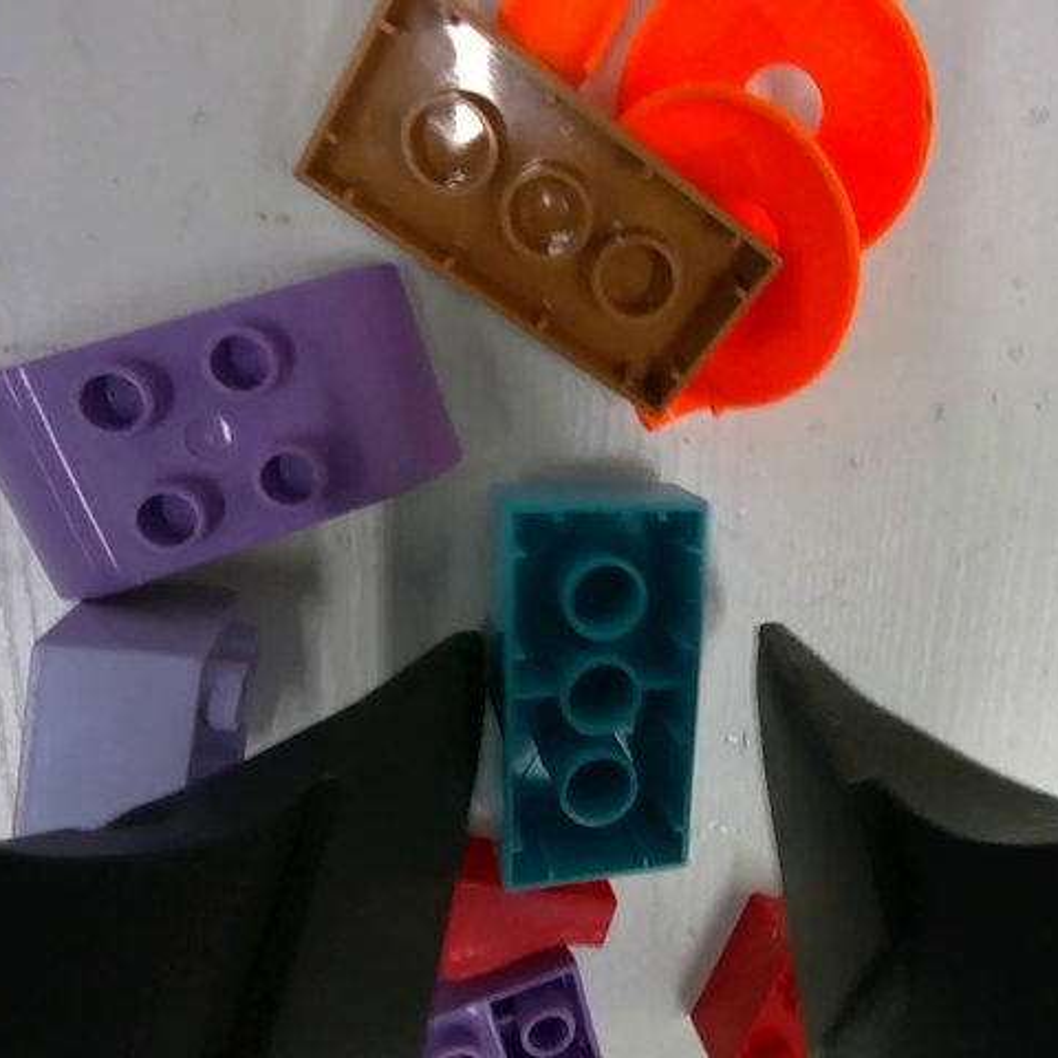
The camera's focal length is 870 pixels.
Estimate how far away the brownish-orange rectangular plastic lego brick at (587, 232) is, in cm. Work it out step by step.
Actual size ≈ 6.2 cm
Endpoints: (346, 71), (729, 327)
Size in pixels = √((729 - 346)² + (327 - 71)²) = 461 px
Distance from the camera = focal length × actual size / size in pixels = 870 × 6.2 / 461 = 11.7 cm
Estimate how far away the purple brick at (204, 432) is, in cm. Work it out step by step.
Actual size ≈ 5.7 cm
Endpoints: (10, 497), (426, 359)
Size in pixels = √((426 - 10)² + (497 - 359)²) = 438 px
Distance from the camera = focal length × actual size / size in pixels = 870 × 5.7 / 438 = 11.3 cm
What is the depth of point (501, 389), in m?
0.143
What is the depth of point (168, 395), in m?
0.111
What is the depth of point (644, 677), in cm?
13.3
